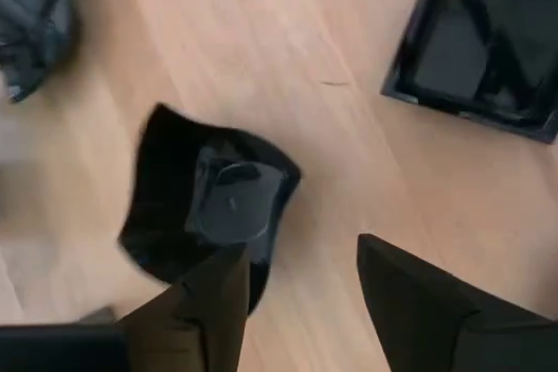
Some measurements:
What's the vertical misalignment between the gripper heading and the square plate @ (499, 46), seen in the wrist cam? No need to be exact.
up: 6 cm
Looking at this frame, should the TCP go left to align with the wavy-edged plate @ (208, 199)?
yes
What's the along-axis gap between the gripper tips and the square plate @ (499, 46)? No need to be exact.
4 cm
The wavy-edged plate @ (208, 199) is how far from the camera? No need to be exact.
18 cm
